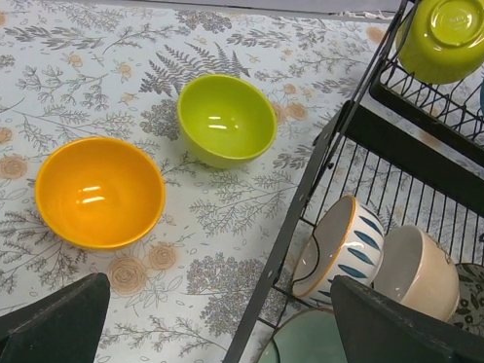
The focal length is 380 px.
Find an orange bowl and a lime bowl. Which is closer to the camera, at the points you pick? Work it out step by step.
Orange bowl: pixel (99, 192), depth ≈ 37.5 cm
Lime bowl: pixel (227, 119), depth ≈ 44.8 cm
Depths: 37.5 < 44.8
Closer: orange bowl
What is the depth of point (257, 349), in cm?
38.5
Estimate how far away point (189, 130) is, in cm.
42.2
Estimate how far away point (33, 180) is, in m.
0.38
